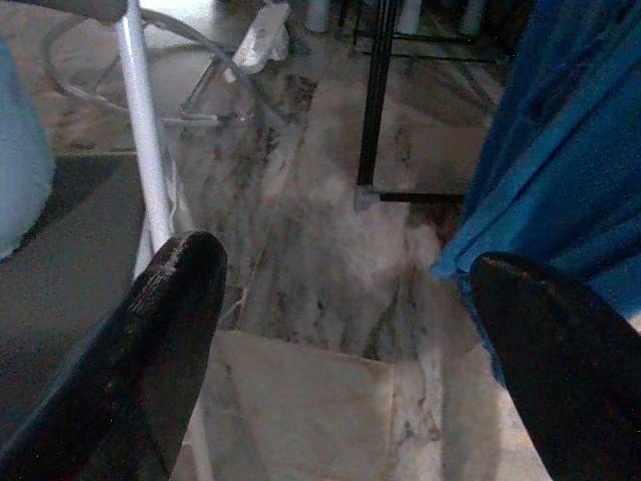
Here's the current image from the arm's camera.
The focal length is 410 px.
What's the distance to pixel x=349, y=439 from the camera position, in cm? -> 66.1 cm
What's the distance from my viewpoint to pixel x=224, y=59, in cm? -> 90.5 cm
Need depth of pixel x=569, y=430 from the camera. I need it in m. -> 0.066 m
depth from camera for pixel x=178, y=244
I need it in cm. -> 8.6 cm
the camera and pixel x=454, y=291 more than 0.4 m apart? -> yes
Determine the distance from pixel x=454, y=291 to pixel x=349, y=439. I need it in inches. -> 14.4 in
